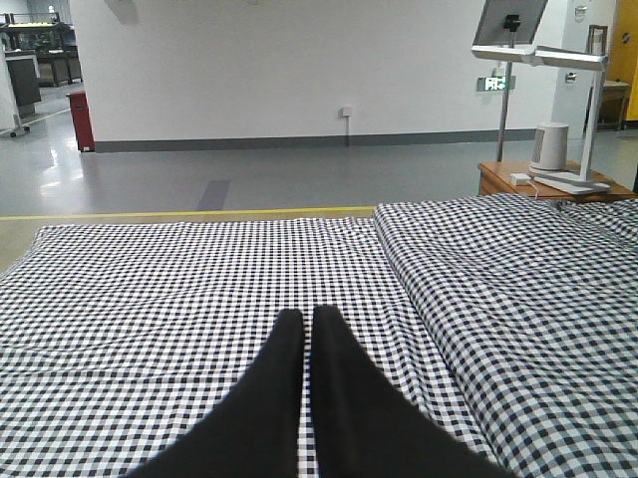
The depth of the grey floor at (200, 174) is 395 cm.
In the comparison between the point at (214, 102) and the point at (419, 416), the closer to the camera is the point at (419, 416).
The Euclidean distance from the point at (419, 416) to the point at (349, 249) measures 124 cm.
